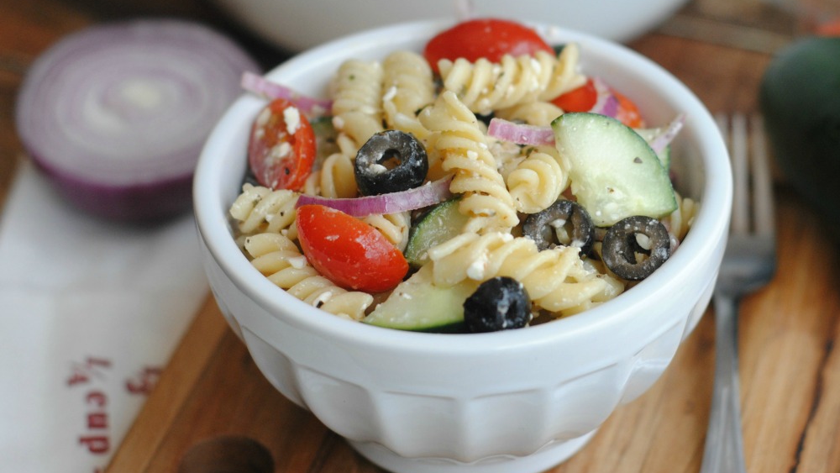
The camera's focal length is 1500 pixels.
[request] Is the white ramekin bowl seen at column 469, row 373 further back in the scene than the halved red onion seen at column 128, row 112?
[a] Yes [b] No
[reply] [b]
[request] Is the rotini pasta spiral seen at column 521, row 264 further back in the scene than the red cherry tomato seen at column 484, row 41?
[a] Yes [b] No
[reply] [b]
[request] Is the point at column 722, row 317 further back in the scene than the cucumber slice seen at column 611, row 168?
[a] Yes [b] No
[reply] [a]
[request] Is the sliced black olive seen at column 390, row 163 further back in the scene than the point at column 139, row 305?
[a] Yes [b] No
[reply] [b]
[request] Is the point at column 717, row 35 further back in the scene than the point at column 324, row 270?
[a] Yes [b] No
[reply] [a]
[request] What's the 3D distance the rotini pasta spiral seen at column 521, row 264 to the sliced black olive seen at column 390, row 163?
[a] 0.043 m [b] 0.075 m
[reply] [a]
